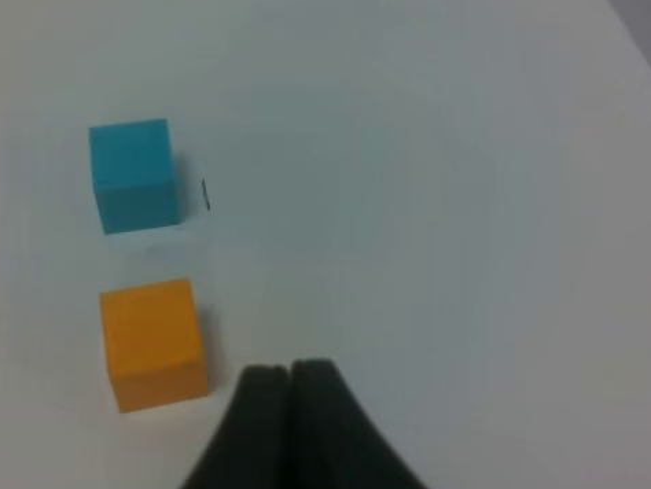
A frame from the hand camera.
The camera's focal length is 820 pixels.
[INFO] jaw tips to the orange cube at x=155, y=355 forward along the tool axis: 19.7 cm
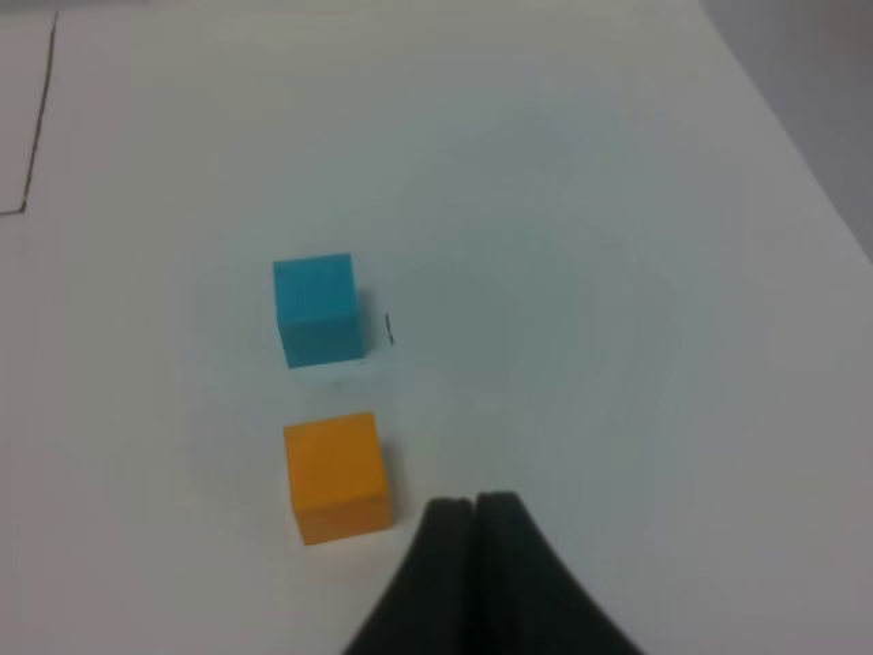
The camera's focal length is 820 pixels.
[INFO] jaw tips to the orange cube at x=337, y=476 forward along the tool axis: 20.1 cm
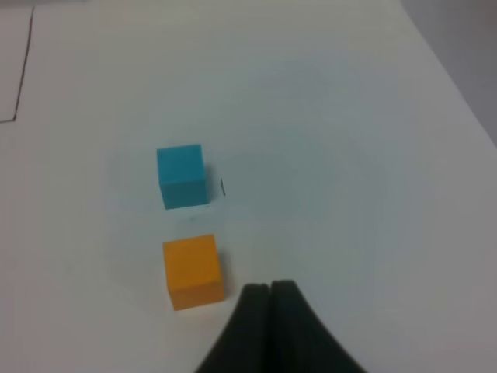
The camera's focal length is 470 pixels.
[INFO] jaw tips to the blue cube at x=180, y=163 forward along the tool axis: 29.0 cm
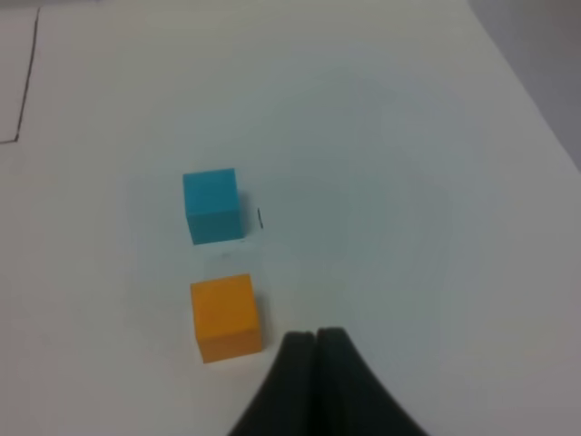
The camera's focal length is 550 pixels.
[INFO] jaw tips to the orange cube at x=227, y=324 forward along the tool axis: 19.7 cm
